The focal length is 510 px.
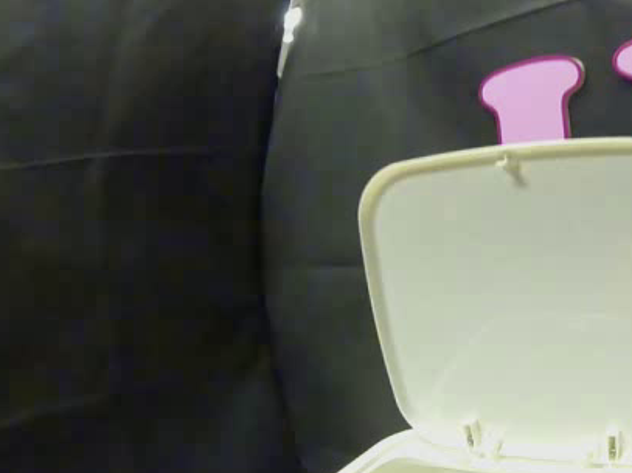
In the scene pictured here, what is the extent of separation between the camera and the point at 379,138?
791 mm

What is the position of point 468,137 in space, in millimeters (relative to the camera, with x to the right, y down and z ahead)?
(194, -158, 668)

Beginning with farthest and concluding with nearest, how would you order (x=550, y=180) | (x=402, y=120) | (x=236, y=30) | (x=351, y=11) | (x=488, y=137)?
(x=236, y=30) → (x=351, y=11) → (x=402, y=120) → (x=488, y=137) → (x=550, y=180)

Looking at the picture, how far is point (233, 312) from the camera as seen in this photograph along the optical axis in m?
0.987

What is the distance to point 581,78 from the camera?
537 millimetres

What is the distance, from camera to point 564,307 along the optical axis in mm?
256

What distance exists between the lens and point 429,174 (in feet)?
0.993

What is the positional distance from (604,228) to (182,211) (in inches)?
32.42

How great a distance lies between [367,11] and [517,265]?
29.08 inches

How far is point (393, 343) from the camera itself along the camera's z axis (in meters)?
0.331

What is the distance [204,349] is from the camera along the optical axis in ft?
3.113

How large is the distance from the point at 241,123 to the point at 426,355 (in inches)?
31.92

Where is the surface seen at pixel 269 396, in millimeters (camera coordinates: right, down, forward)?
(-107, 348, 988)

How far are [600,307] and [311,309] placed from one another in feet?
2.296

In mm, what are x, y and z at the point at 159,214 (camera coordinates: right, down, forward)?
(-299, -60, 933)

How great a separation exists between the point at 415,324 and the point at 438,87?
1.687 feet

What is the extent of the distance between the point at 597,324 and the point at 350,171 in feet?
2.064

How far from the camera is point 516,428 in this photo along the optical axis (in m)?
0.272

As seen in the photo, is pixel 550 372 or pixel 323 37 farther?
pixel 323 37

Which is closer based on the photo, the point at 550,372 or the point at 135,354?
the point at 550,372

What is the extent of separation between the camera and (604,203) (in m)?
0.238

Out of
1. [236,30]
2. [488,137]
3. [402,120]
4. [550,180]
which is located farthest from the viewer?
[236,30]

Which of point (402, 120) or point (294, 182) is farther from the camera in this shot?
point (294, 182)
